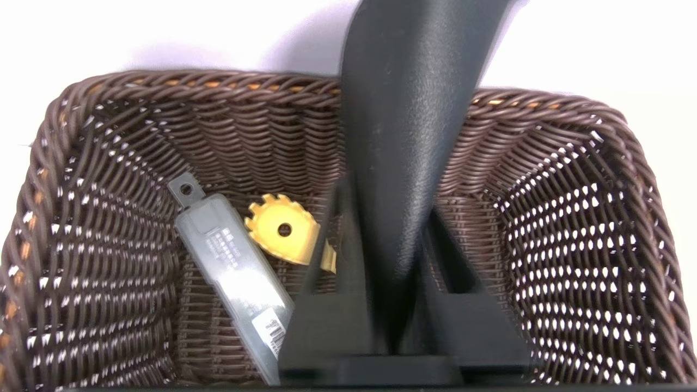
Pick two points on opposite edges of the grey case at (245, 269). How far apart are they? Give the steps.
Physical span ≈ 3.6 cm
Edge pixels: (214, 288), (265, 258)
Span in the image = √((265 - 214)² + (288 - 258)²) = 59 px
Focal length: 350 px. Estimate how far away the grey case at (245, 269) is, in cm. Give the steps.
Distance from the camera = focal length · physical span / span in the image = 350 · 3.6 / 59 = 21.4 cm
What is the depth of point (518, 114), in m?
0.19
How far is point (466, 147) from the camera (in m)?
0.22
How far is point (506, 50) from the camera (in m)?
0.17
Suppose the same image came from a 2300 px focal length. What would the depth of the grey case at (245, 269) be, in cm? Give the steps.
Distance from the camera = focal length · physical span / span in the image = 2300 · 3.6 / 59 = 140.3 cm
